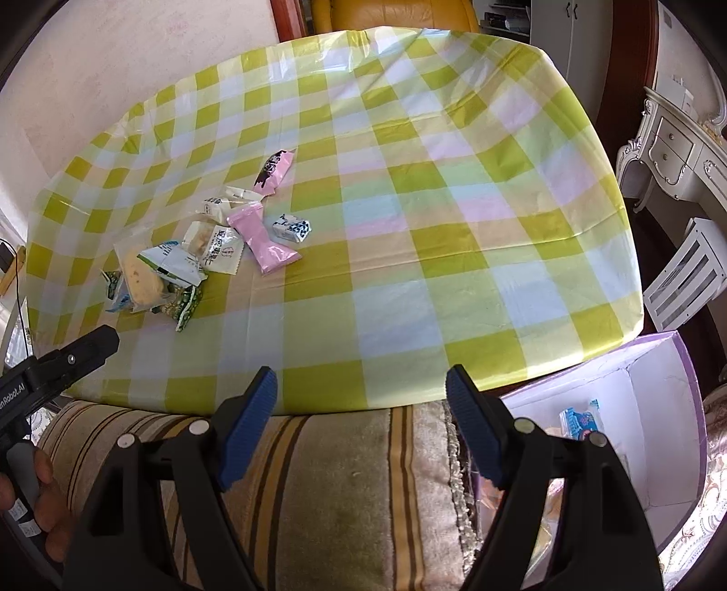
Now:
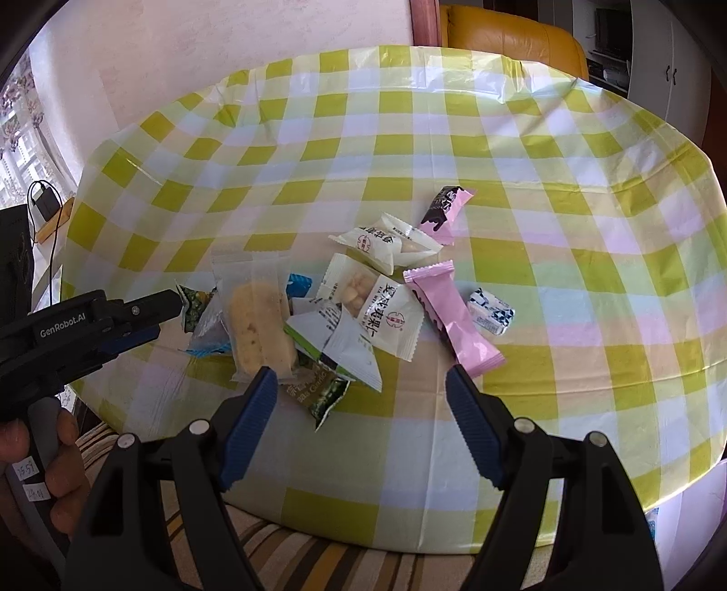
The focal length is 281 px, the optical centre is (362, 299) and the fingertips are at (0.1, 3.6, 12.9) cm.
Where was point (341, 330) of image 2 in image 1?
[171, 255]
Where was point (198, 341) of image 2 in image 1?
[116, 300]
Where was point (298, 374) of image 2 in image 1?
[166, 297]
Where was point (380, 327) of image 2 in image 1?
[217, 258]
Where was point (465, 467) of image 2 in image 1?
[270, 335]
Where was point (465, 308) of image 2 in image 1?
[264, 228]
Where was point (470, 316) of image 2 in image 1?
[271, 233]
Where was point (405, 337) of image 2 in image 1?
[232, 260]
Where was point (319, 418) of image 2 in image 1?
[177, 322]
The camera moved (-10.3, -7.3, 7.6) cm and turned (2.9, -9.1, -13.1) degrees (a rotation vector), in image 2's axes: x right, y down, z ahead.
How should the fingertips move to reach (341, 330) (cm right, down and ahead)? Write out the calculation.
In image 1: (171, 255)
Lens distortion: too large to triangulate
Estimated depth ≈ 13.7 cm
Right of the camera = (x - centre x) * depth / focal length = (341 - 362) * 13.7 / 281 = -1.0 cm
Down from the camera = (y - centre y) * depth / focal length = (330 - 299) * 13.7 / 281 = 1.5 cm
Offset = (right, down, depth) - fingertips = (-1.0, 1.5, 13.7) - (0.1, 3.6, 12.9) = (-1.1, -2.1, 0.8) cm
Between the fingers? no
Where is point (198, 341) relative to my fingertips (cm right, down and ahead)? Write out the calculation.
In image 1: (116, 300)
Lens distortion: too large to triangulate
Estimated depth ≈ 17.4 cm
Right of the camera ≈ -11.7 cm
Down from the camera ≈ 3.0 cm
Offset = (right, down, depth) - fingertips = (-11.7, 3.0, 17.4) - (0.1, 3.6, 12.9) = (-11.8, -0.6, 4.5) cm
Between the fingers? no
